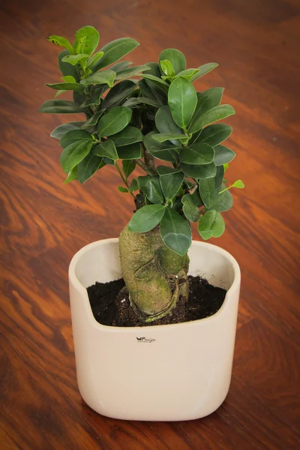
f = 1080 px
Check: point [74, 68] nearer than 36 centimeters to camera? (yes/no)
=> no
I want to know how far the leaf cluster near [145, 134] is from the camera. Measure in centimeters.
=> 87.9
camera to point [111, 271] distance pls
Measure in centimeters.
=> 98.4
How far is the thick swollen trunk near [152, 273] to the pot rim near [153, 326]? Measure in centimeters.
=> 5.1
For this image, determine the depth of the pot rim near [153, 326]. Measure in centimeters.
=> 88.8
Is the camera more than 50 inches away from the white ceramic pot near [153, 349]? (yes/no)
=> no
